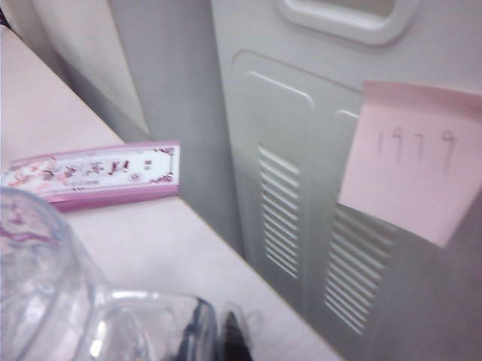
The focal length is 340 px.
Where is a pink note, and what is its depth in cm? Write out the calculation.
Pixel: (411, 157)
Edge pixels: (402, 228), (434, 89)
Size in the image = sqrt((434 - 402)^2 + (228 - 89)^2) = 143 px
Actual size: about 7.1 cm
Depth = focal length * actual size / size in the image = 340 * 7.1 / 143 = 16.9 cm
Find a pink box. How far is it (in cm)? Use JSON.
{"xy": [97, 173], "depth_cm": 24.6}
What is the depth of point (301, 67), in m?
0.224
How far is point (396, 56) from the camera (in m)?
0.171
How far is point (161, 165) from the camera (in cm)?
25.0
